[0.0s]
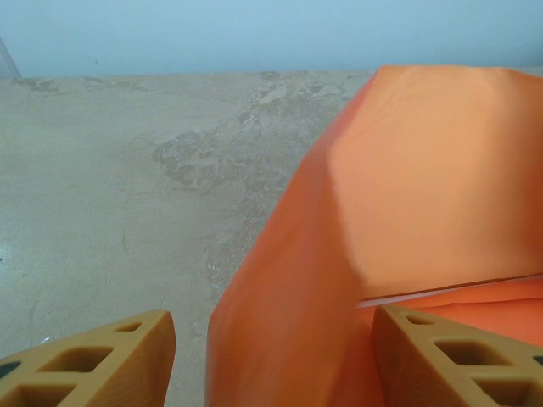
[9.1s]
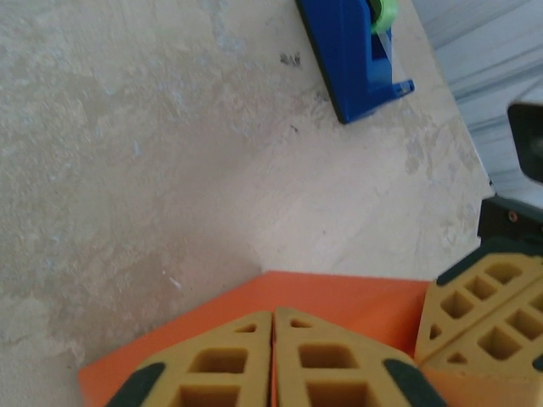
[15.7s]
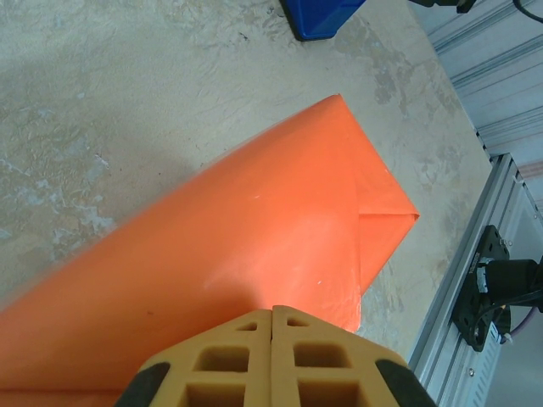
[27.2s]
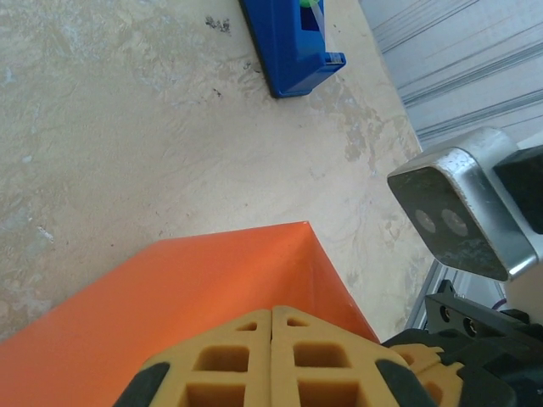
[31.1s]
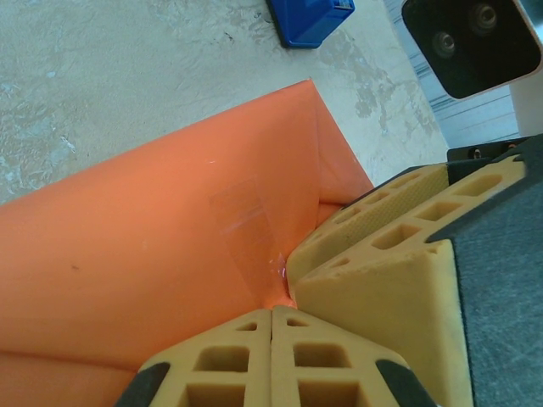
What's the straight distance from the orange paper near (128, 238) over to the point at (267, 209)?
approx. 1.7 inches
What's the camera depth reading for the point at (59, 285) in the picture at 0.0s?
approx. 9.5 inches
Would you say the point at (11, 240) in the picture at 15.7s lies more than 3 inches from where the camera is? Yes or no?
yes
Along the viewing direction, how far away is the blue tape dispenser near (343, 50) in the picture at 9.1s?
approx. 13.1 inches
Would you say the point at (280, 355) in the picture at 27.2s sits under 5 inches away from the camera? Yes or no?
yes
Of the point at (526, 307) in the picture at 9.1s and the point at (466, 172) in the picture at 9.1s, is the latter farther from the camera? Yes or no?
yes
